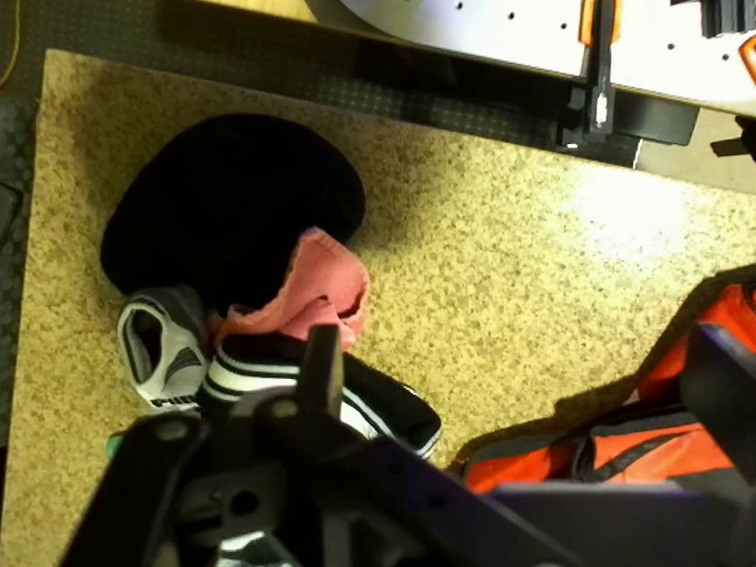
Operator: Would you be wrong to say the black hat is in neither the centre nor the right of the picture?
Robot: No.
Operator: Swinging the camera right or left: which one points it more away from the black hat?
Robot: Right.
